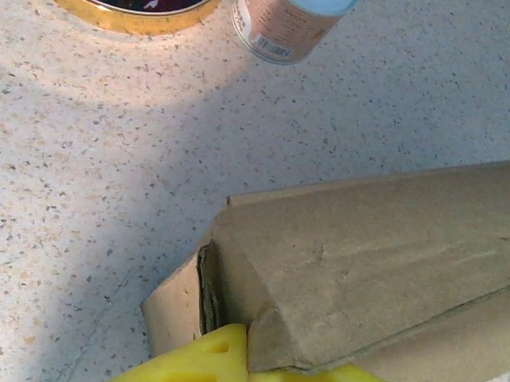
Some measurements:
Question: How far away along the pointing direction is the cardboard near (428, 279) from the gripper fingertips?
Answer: approx. 0.3 inches

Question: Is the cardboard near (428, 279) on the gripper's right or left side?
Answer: right

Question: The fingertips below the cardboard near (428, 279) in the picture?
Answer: yes

